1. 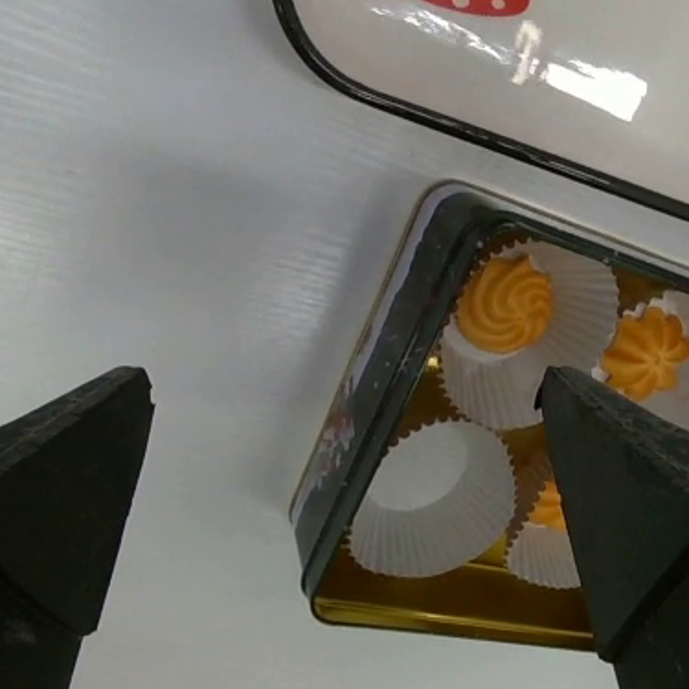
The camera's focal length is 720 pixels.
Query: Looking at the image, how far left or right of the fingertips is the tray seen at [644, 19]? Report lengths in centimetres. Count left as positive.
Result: -10.7
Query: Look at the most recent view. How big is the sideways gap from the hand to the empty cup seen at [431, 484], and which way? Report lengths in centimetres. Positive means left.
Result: -3.2
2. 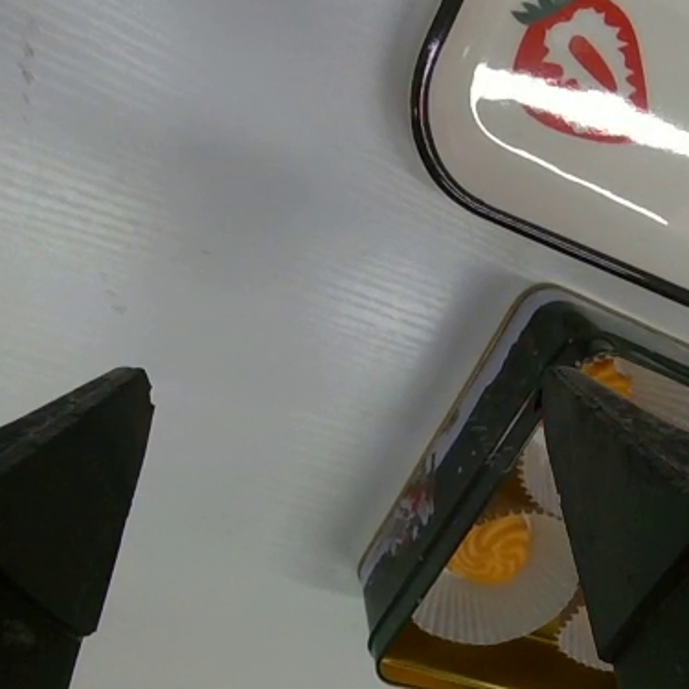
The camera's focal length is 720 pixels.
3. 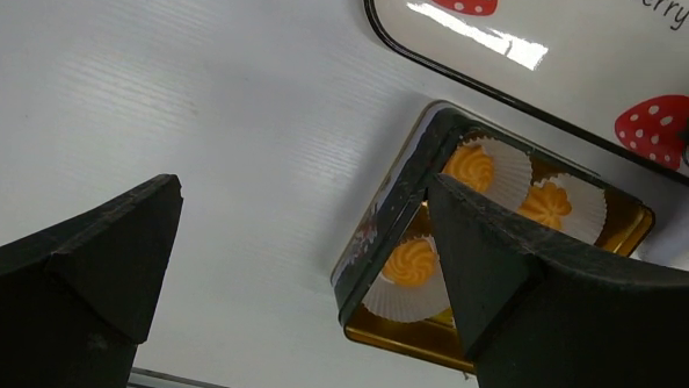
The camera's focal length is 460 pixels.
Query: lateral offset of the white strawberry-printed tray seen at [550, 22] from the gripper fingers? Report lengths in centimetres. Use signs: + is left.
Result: -16.0
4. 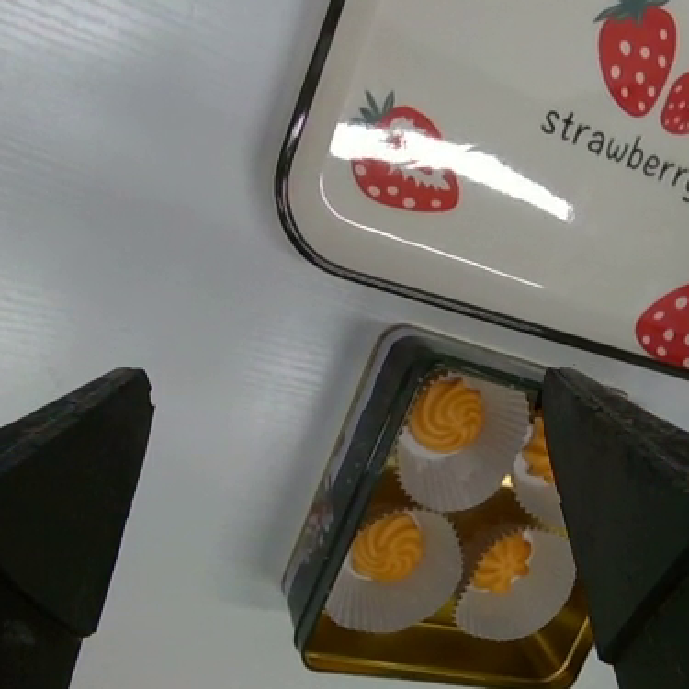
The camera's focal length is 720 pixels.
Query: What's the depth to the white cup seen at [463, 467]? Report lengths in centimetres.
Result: 38.7
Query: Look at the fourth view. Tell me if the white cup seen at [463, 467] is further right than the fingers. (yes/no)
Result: Yes
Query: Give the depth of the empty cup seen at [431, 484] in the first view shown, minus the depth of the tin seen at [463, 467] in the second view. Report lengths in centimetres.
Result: 4.3
